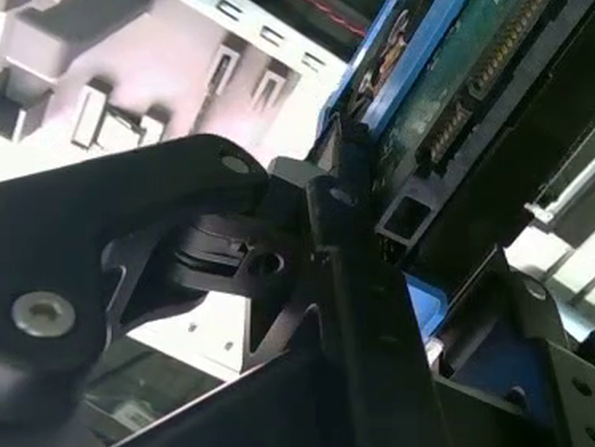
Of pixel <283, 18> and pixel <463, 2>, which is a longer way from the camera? Probably pixel <283, 18>.
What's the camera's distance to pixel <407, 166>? About 12.1 centimetres.
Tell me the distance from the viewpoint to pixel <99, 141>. It's roughly 52.3 centimetres from the lens.
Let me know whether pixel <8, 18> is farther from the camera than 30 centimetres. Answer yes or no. Yes
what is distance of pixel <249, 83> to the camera Roughly 48.2 centimetres.
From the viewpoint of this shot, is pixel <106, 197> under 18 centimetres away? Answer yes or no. Yes
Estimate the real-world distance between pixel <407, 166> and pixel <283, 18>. I'd say 19.9 centimetres.
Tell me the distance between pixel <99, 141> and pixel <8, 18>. They're about 10.8 centimetres apart.
